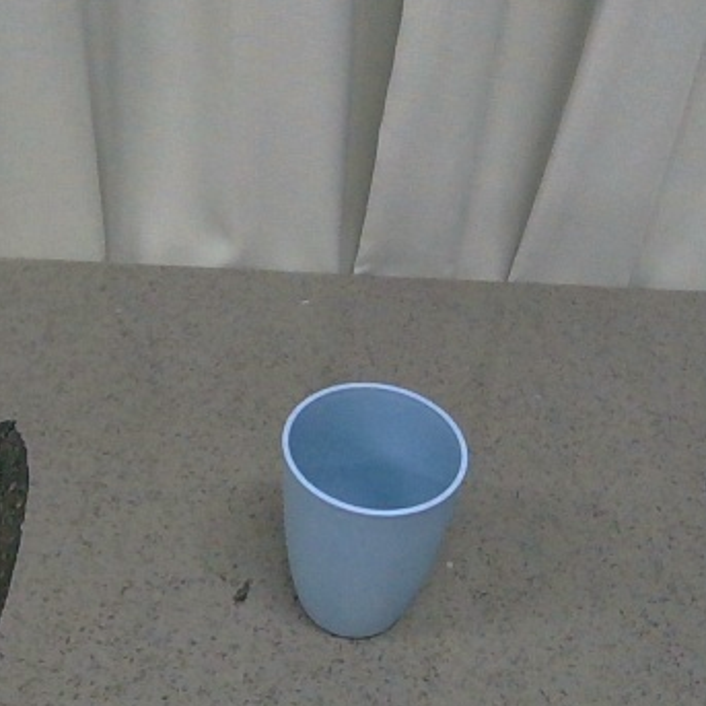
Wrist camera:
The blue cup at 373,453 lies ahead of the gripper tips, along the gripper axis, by 231 millimetres.
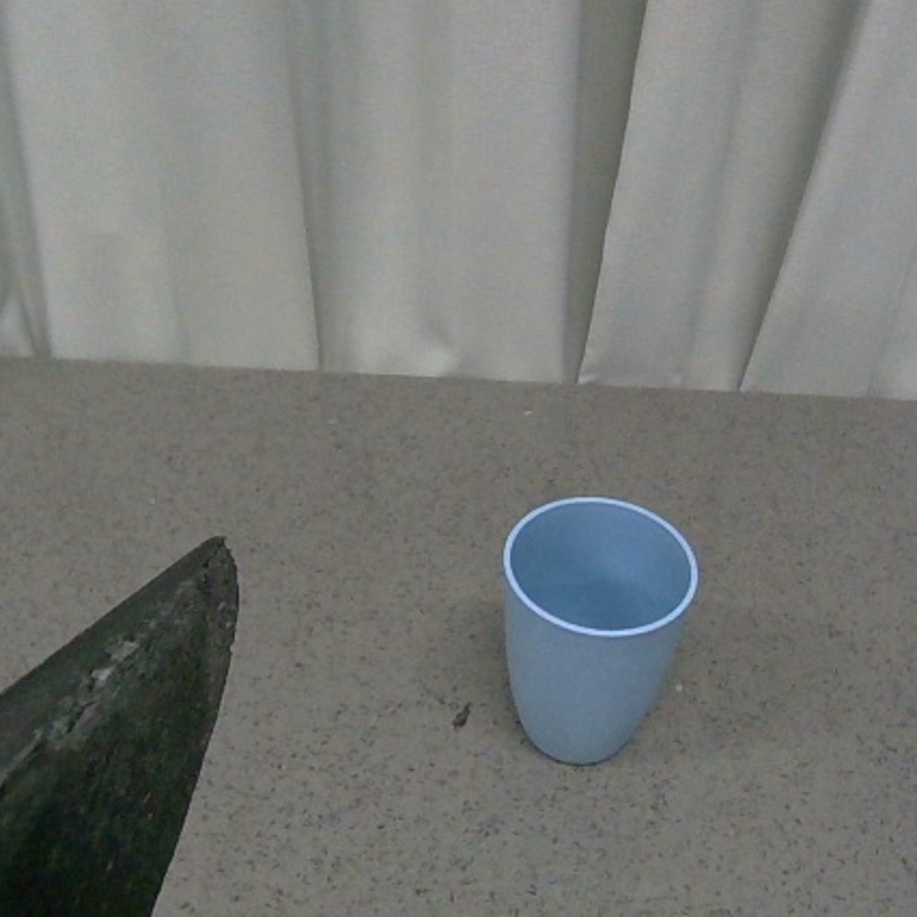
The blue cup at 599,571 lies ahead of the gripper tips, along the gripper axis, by 231 millimetres.
